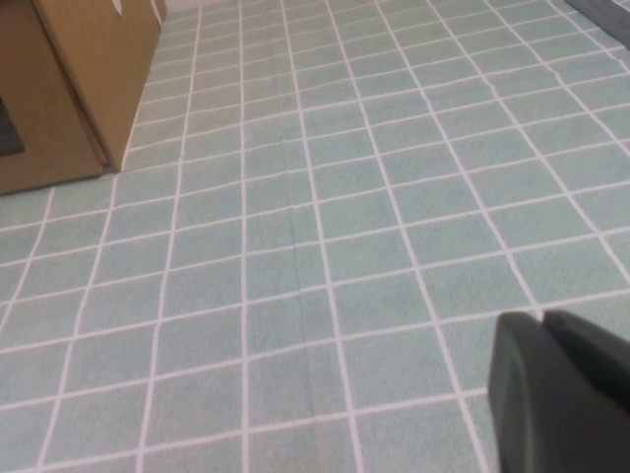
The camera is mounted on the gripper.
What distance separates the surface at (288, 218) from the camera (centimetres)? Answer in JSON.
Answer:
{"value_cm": 37.1}
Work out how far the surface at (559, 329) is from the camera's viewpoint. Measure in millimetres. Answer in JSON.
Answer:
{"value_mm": 101}
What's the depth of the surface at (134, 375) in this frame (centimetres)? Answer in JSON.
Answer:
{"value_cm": 29.6}
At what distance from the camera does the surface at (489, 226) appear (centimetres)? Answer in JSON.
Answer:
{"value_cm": 33.4}
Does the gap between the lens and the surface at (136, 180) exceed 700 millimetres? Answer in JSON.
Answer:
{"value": false}
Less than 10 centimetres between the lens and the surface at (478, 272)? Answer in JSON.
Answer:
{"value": false}
